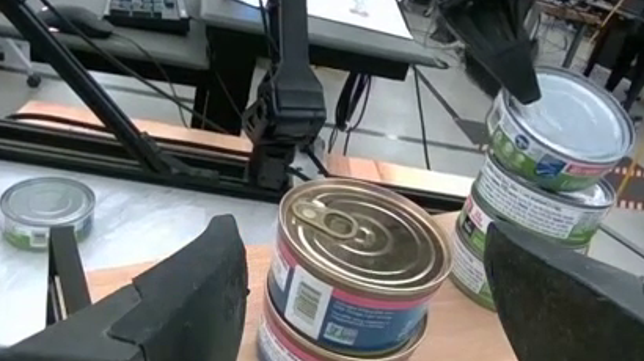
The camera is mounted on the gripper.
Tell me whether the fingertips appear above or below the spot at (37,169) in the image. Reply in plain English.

The fingertips appear below the spot at (37,169) in the image.

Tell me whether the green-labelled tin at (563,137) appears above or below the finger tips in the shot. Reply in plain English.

The green-labelled tin at (563,137) appears above the finger tips in the shot.

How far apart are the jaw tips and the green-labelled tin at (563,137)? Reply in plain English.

The green-labelled tin at (563,137) sits 24.2 centimeters from the gripper's fingertips.

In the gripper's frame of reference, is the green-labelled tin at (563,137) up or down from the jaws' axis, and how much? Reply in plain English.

The TCP, moving up or down in the gripper frame to center on the green-labelled tin at (563,137), needs to go 4.4 centimeters down.

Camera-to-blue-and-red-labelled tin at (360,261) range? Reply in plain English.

The distance between the lens and the blue-and-red-labelled tin at (360,261) is 22.1 centimeters.

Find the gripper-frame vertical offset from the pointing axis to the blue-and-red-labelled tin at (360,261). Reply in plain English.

Measured in the wrist cam image, the blue-and-red-labelled tin at (360,261)'s vertical distance from the end effector's aim line is 6.6 centimeters down.

